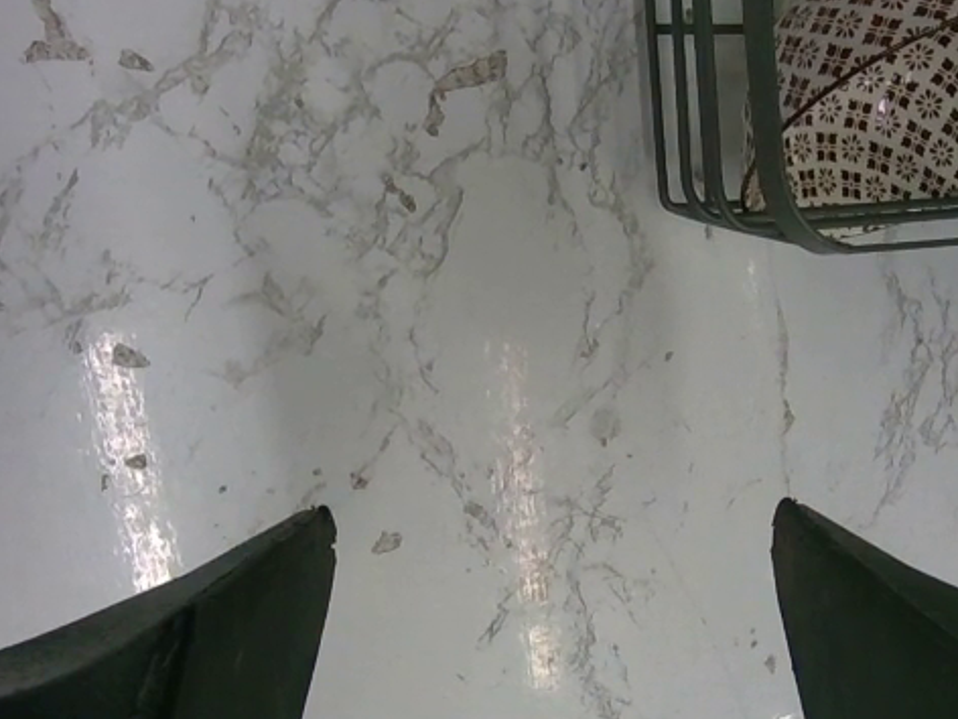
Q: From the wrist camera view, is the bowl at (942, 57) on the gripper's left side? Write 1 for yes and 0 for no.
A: 0
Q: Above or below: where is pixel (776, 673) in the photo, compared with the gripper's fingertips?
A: Below.
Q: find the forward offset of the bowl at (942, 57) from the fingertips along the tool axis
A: Approx. 0.193 meters.
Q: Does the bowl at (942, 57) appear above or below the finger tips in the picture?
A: Above.
